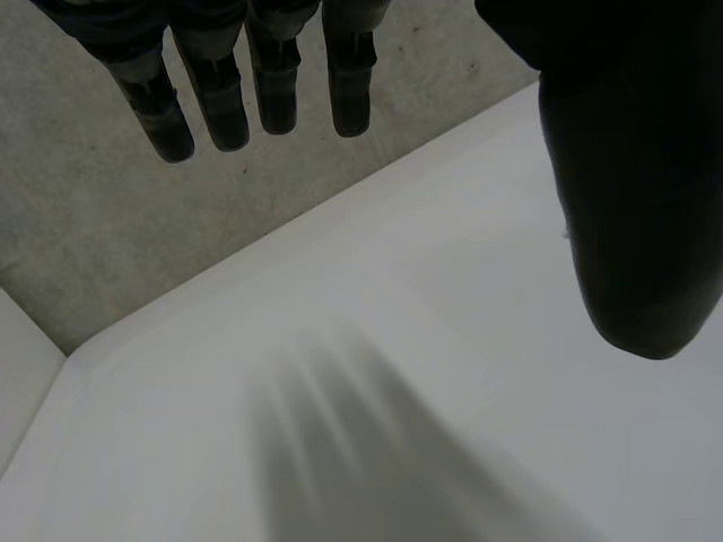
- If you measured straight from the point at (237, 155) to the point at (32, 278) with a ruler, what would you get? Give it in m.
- 0.329 m
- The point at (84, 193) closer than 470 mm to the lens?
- no
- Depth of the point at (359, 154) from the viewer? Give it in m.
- 0.719 m
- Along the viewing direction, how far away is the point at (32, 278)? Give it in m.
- 0.603 m
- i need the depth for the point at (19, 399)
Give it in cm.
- 47.7 cm
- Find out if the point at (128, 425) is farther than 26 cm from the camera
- yes
